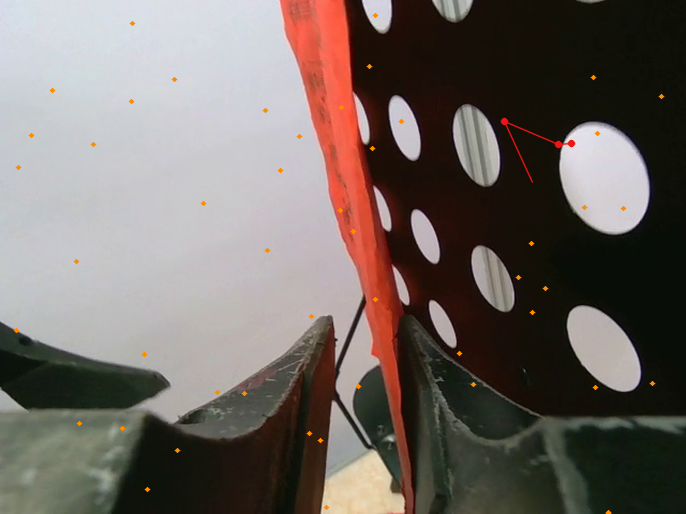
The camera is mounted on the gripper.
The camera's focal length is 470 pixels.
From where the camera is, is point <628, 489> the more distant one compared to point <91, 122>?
nope
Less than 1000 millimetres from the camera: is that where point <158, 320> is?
yep
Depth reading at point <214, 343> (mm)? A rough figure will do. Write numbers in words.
seven hundred thirty millimetres
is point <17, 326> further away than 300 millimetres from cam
yep
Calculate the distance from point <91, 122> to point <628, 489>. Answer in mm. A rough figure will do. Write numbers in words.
six hundred sixty-seven millimetres
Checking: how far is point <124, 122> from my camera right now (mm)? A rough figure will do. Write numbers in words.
five hundred ninety-eight millimetres
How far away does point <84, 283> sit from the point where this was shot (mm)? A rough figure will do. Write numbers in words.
six hundred thirty-five millimetres
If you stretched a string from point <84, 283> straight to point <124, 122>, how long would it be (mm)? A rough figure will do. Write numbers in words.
two hundred seventeen millimetres
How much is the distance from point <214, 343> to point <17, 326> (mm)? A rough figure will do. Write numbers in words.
two hundred forty-nine millimetres
